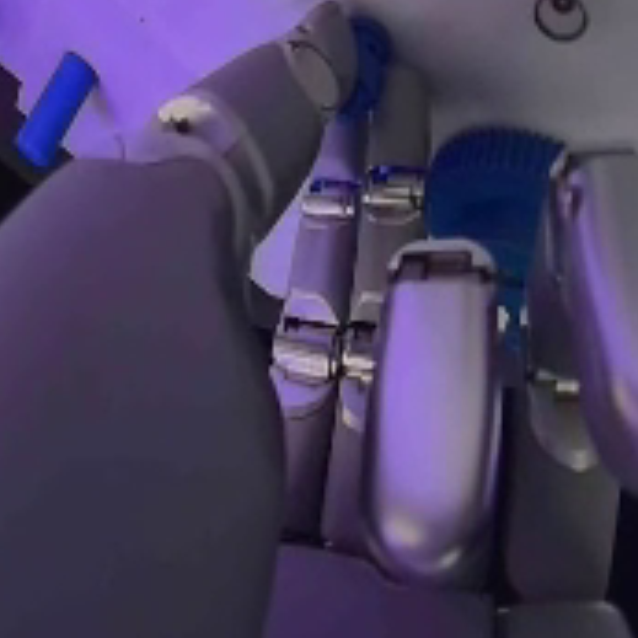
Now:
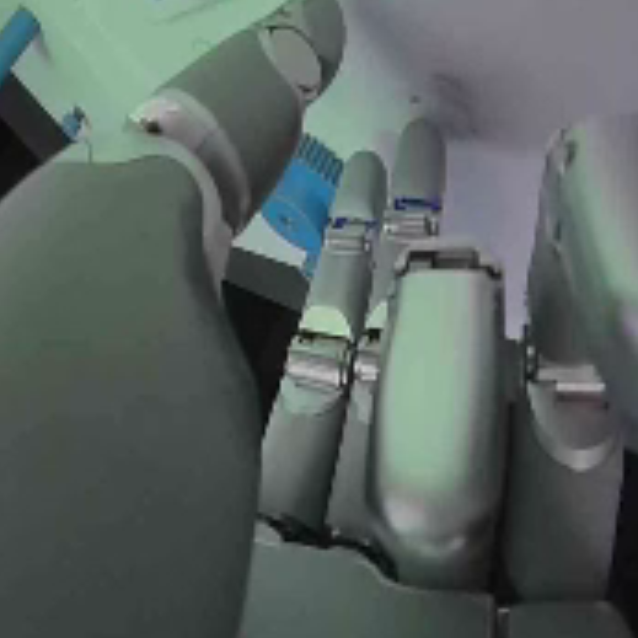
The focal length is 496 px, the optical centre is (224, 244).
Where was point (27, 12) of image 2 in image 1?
[76, 58]
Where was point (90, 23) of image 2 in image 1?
[167, 52]
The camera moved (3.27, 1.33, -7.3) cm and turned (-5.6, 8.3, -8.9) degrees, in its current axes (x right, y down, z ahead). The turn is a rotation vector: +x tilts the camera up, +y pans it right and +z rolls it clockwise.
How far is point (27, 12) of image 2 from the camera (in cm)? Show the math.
Match in image 1: (76, 58)
Lens distortion: too large to triangulate
Estimated depth ≈ 23.8 cm
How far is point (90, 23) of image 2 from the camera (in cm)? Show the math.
Match in image 1: (167, 52)
Lens distortion: too large to triangulate
Estimated depth ≈ 23.3 cm
